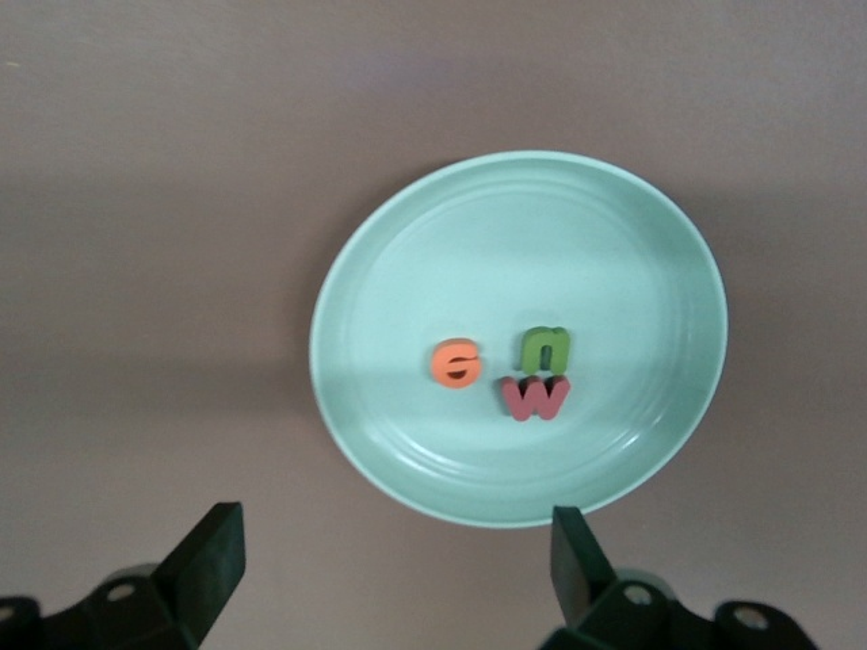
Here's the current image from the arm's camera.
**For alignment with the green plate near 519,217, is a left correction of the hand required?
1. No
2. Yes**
1

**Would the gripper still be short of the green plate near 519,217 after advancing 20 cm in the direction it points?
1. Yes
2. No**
2

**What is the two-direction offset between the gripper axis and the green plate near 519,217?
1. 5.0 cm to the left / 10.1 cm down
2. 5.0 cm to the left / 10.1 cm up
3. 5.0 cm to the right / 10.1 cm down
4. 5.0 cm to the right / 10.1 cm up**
4

